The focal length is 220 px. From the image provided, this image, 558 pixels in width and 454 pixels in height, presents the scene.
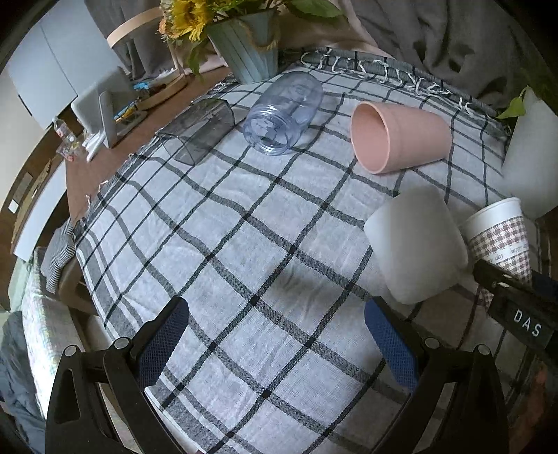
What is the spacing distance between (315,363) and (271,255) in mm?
94

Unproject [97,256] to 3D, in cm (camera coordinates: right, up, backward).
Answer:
(-25.3, -2.8, -22.3)

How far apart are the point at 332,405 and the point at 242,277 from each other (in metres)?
0.127

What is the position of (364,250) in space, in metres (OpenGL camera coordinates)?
(0.073, -0.011, -0.166)

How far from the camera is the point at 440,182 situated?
18.2 cm

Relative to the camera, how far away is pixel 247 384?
0.133 metres

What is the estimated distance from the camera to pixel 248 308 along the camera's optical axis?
0.162 m

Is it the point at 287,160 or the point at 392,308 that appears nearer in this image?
the point at 392,308

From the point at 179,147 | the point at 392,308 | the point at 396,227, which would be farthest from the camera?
the point at 179,147

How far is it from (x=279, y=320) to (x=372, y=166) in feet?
0.561

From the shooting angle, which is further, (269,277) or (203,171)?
(203,171)

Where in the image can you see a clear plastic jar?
[284, 112]

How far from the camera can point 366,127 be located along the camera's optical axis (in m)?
0.193

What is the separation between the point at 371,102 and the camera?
0.151 meters

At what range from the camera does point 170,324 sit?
0.273ft

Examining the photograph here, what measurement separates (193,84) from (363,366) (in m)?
0.697

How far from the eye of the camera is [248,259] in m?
0.182

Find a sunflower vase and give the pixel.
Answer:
(247, 52)

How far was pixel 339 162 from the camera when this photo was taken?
21.4cm

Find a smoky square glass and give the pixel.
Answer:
(199, 136)
